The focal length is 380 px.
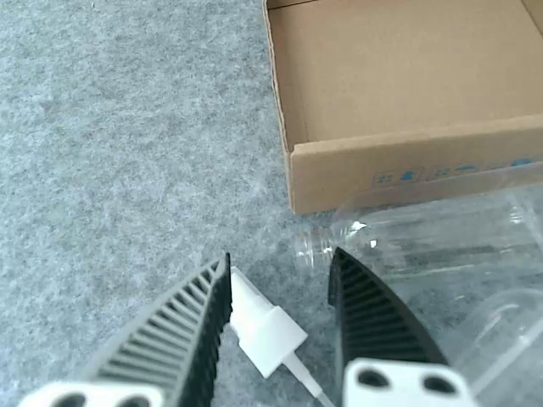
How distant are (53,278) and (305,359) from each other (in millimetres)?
146

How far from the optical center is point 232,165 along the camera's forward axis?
22.8 cm

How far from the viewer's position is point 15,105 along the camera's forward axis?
0.259m

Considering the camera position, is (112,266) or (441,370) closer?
(441,370)

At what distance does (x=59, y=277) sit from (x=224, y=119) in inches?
5.22

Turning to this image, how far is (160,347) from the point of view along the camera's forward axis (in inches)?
3.35

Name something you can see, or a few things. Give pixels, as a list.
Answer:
- box (339, 182)

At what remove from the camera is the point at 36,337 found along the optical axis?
0.675 feet

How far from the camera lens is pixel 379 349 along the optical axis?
8.4 centimetres

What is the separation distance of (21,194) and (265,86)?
0.537 feet

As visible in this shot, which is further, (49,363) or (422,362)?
(49,363)

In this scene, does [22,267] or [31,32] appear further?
[31,32]

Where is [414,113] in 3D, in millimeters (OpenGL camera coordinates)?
(86, 56, -230)

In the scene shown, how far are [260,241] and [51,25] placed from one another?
232 millimetres

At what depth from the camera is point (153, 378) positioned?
0.077m

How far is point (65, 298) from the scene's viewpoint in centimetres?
21.1

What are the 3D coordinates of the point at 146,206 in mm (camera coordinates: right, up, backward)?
(-73, 0, -225)

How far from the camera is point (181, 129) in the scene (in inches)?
9.50
